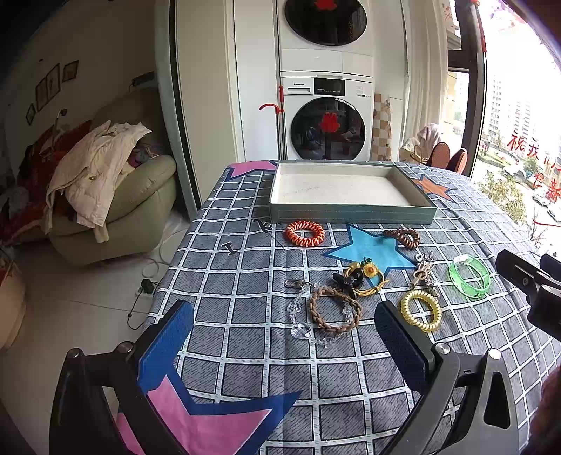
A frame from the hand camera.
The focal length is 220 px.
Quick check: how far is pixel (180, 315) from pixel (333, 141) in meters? 1.410 m
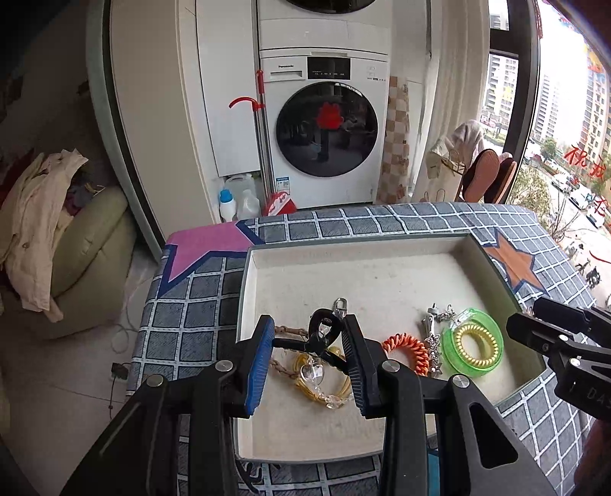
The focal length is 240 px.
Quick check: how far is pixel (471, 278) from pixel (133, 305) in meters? 1.215 m
